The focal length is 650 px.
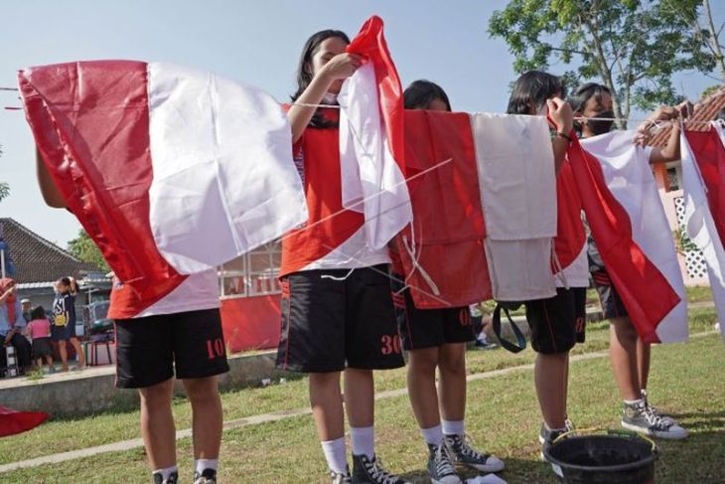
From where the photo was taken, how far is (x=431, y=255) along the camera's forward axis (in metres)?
2.90

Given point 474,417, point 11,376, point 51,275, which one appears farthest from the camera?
point 51,275

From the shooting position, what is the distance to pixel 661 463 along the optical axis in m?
3.09

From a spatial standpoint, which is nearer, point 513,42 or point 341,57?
point 341,57

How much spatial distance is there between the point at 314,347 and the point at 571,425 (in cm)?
171

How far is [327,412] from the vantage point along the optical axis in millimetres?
2709

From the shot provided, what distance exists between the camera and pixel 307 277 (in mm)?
2713

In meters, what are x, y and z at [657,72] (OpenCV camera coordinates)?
(9.78, -5.62, 21.53)

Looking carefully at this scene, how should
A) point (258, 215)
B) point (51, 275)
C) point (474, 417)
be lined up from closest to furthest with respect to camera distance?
1. point (258, 215)
2. point (474, 417)
3. point (51, 275)

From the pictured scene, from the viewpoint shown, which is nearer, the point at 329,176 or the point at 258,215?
the point at 258,215

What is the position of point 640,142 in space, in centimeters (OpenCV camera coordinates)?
(162, -58, 380)

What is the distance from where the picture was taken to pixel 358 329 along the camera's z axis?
9.08 feet

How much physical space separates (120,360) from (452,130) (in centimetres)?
179

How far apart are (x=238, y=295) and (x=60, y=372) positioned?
3.16 meters

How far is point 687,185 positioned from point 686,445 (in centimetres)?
140

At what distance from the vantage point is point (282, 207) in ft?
7.12

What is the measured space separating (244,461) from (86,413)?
13.4 feet

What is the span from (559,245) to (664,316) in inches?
24.5

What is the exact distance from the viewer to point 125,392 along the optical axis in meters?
7.56

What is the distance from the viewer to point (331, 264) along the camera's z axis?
2.71m

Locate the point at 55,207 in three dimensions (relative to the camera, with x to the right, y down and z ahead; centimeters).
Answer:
(-118, -13, 249)

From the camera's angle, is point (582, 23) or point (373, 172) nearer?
point (373, 172)

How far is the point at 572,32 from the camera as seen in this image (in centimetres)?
2147
